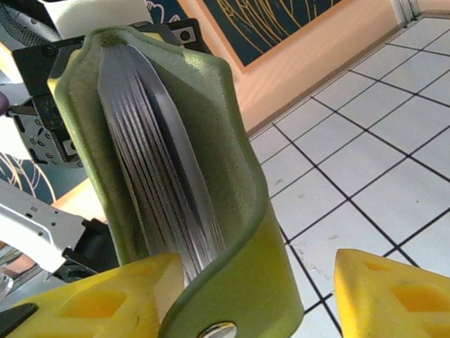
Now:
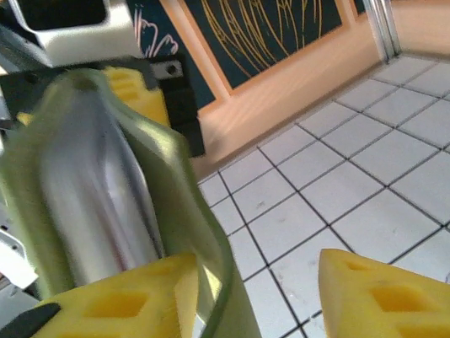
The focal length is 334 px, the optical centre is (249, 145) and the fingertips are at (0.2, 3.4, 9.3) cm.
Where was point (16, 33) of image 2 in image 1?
[23, 13]
